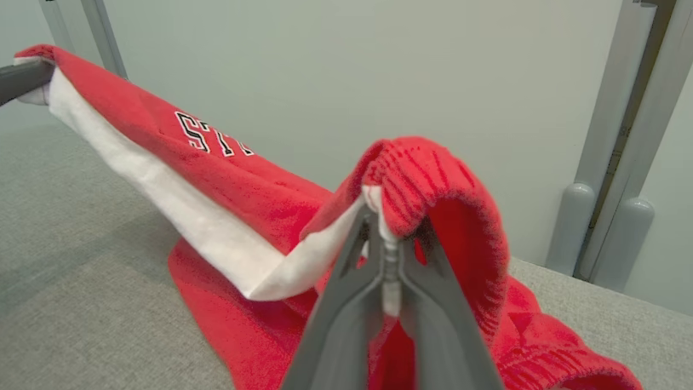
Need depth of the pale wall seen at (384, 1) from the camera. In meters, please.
It's about 0.555 meters away.
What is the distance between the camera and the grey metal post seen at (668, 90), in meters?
It's about 0.431 meters away.
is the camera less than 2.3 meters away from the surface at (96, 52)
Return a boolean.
true
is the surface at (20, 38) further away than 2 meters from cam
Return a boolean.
false
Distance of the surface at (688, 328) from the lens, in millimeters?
I'd estimate 223 millimeters.
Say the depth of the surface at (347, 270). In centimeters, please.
8.7 centimeters, roughly.
